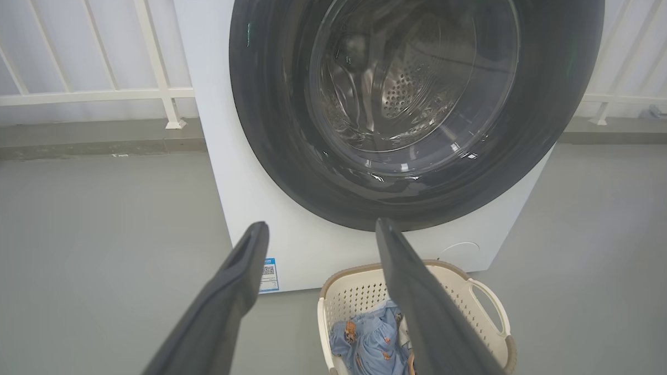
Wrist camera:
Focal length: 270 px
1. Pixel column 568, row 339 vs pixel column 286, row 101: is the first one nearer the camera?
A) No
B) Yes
A) No
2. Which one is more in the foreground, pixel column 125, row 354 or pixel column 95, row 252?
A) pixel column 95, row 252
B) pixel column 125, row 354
B) pixel column 125, row 354
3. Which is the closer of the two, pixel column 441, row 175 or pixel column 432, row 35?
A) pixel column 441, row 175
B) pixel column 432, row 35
B) pixel column 432, row 35
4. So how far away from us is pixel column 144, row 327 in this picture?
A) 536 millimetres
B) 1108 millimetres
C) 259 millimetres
A) 536 millimetres
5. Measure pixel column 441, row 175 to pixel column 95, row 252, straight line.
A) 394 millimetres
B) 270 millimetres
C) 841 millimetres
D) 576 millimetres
C) 841 millimetres
